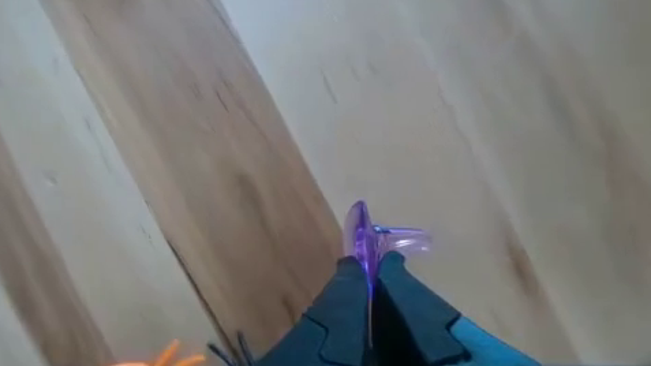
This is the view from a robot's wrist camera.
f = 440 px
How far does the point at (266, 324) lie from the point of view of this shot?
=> It's 12 centimeters away.
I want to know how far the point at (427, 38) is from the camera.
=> Its depth is about 13 centimeters.
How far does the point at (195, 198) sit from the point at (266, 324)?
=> 4 centimeters
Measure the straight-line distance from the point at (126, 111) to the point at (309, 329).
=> Close to 9 centimeters.
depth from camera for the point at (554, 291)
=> About 13 centimeters from the camera.
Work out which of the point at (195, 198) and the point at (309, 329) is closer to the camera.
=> The point at (309, 329) sits closer.
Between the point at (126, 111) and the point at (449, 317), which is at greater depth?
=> The point at (126, 111) is the farther one.
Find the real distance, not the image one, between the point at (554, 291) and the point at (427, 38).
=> My estimate is 8 centimeters.
